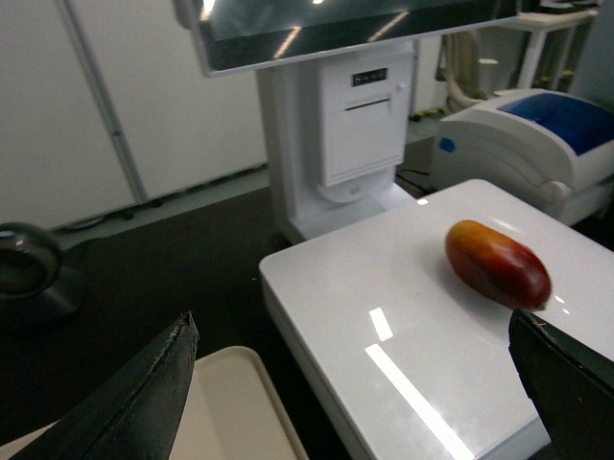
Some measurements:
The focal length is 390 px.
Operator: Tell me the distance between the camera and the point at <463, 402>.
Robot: The point at <463, 402> sits about 30.2cm away.
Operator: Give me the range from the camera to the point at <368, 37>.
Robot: The camera is 37.5cm from the point at <368, 37>.
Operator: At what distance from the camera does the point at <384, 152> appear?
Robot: The camera is 49.6cm from the point at <384, 152>.
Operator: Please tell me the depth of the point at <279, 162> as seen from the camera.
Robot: I'd say 49.8cm.
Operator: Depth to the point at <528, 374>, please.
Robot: Close to 9.4cm.
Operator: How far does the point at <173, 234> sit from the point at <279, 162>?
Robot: I'd say 24.7cm.
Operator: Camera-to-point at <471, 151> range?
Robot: Looks like 58.0cm.
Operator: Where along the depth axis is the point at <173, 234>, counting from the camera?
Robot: It's 63.1cm away.
